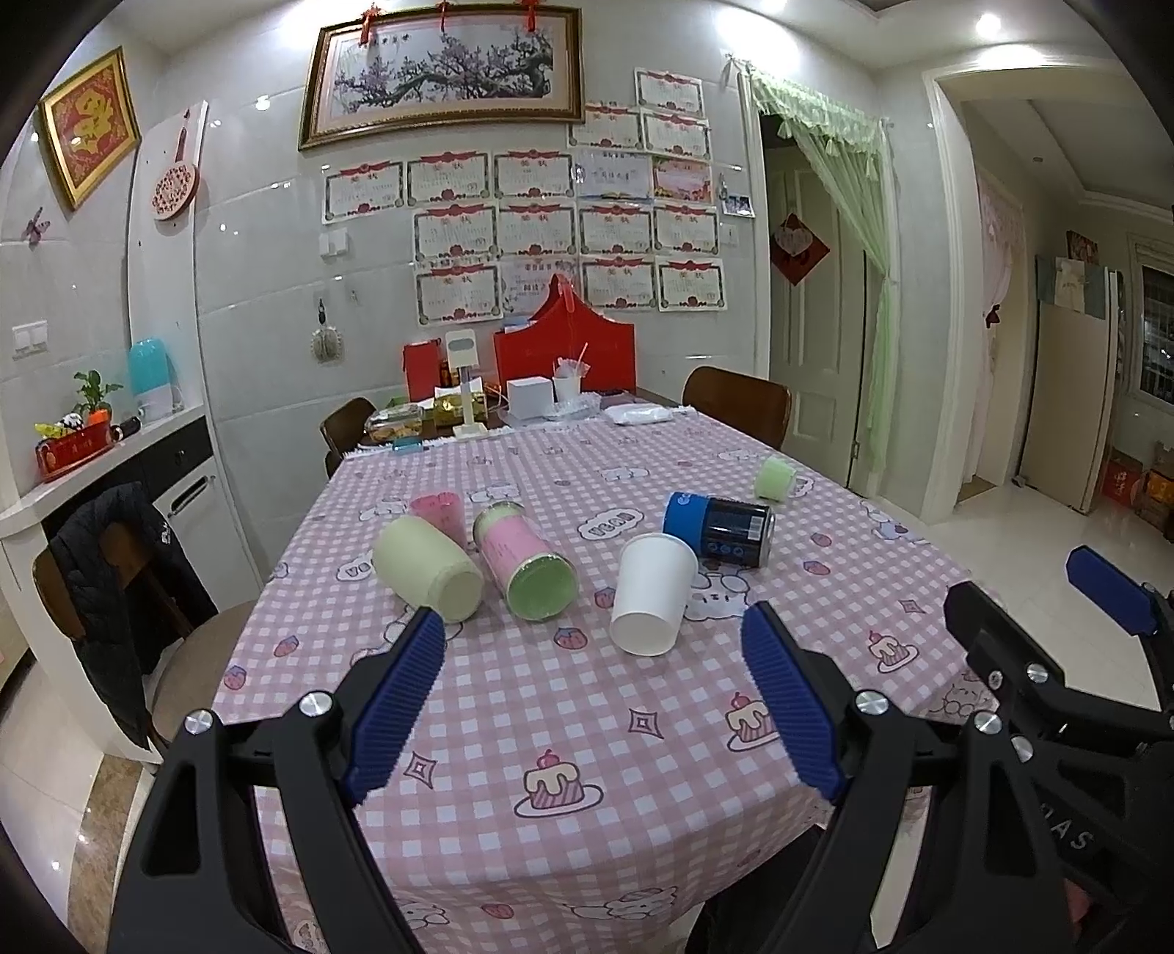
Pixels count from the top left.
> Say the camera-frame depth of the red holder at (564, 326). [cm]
It's about 123.6 cm away.
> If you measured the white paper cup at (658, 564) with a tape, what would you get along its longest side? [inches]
4.1 in or so.
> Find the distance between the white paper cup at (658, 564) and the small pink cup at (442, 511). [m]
Around 0.246 m, point to point.
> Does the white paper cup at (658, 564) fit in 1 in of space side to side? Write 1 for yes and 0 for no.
0
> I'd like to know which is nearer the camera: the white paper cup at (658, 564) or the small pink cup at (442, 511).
the white paper cup
